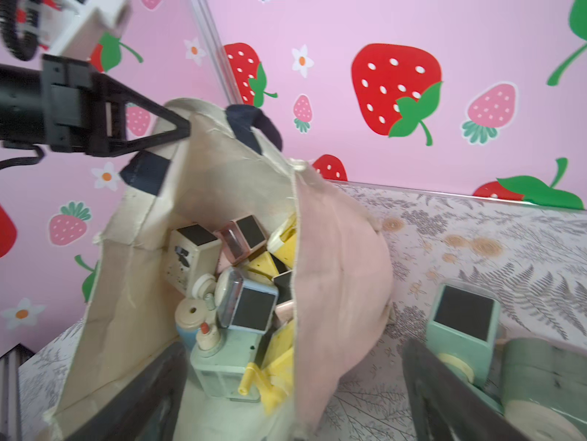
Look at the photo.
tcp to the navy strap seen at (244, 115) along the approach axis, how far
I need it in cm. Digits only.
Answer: 13.5
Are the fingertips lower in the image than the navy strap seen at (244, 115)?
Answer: yes
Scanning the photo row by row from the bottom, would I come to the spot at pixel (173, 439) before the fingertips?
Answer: yes
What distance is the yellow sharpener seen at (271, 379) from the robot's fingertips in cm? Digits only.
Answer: 20.6
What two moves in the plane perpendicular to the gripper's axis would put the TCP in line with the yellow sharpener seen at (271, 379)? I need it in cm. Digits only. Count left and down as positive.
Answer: (+2.4, +17.7)
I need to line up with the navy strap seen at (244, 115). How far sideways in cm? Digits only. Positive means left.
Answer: +3.8
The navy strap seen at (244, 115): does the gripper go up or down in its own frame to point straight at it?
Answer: up
